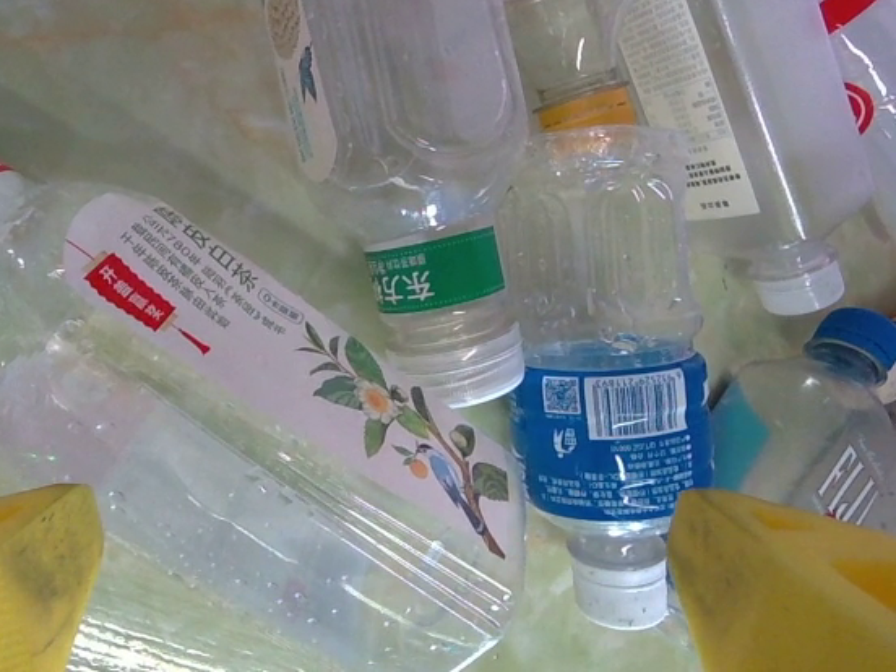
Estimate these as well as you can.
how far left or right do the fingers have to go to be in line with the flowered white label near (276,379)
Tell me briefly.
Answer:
Just about 0.9 in left.
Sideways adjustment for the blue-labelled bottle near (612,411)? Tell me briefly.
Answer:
I'd say 2.6 in right.
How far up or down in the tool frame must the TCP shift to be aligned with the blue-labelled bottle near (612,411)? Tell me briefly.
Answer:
It's 2.1 in down.
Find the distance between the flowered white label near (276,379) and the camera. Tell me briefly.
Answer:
Approximately 5.5 in.
